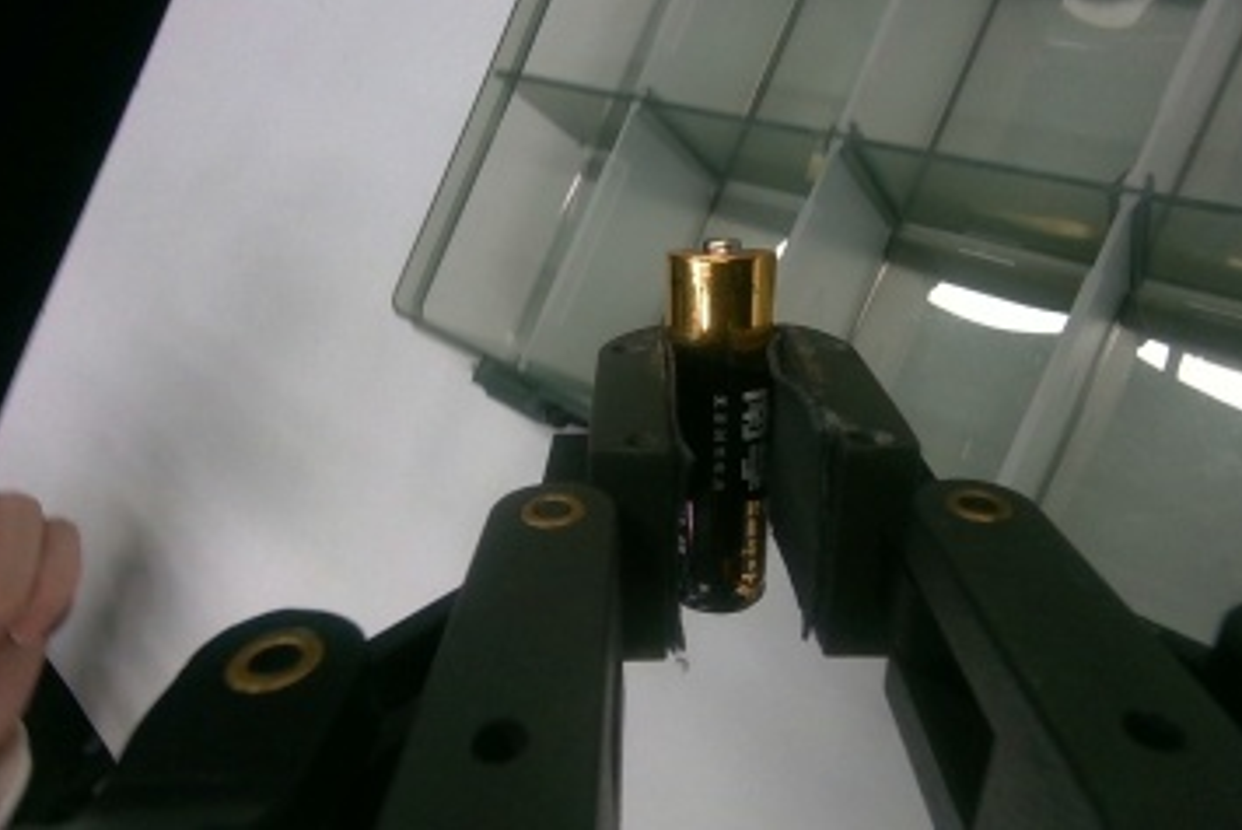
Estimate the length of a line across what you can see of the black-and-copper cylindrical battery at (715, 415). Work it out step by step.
Actual span ≈ 5.1 cm
Edges: (709, 611), (722, 243)
Apparent span = √((722 - 709)² + (611 - 243)²) = 368 px
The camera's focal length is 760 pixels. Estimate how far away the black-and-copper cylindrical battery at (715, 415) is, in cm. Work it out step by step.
Depth = focal length × actual span / apparent span = 760 × 5.1 / 368 = 10.5 cm
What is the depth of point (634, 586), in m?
0.079
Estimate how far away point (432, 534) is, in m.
0.225
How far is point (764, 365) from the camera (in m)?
0.101
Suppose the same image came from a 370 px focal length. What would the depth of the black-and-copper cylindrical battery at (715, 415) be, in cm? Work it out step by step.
Depth = focal length × actual span / apparent span = 370 × 5.1 / 368 = 5.1 cm
